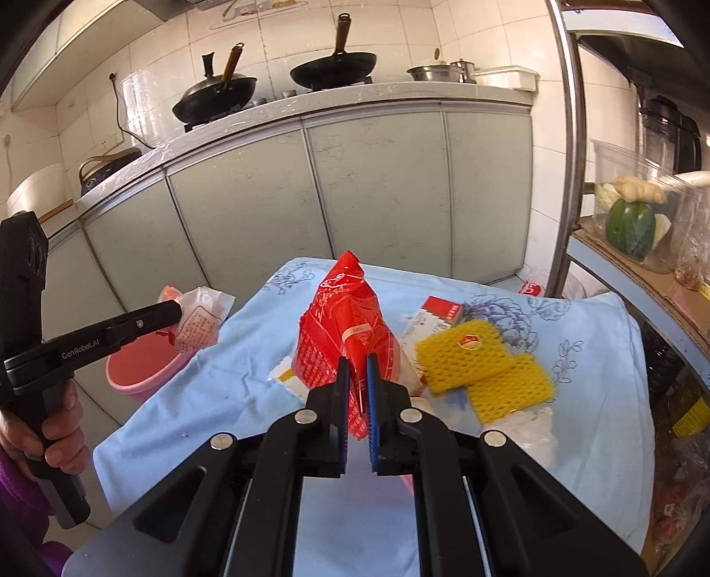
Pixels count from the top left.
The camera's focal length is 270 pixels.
<question>How far off is the pink bin at pixel (142, 369) from whoever took this picture? No need to be exact.</question>
<answer>Maybe 380 mm.</answer>
<question>How far off is the red plastic bag at pixel (342, 329) from whoever took this picture? No need to be exact.</question>
<answer>Maybe 129 mm.</answer>
<question>How far off is the blue flowered cloth at pixel (231, 391) from whoever took this picture? No need to be exact.</question>
<answer>Maybe 258 mm.</answer>
<question>How far off is the spot at pixel (402, 478) from whoever took this picture? No need to be exact.</question>
<answer>Maybe 167 mm.</answer>
<question>How far off is the spot at pixel (528, 306) from whoever took this picture? No need to be exact.</question>
<answer>Maybe 256 mm.</answer>
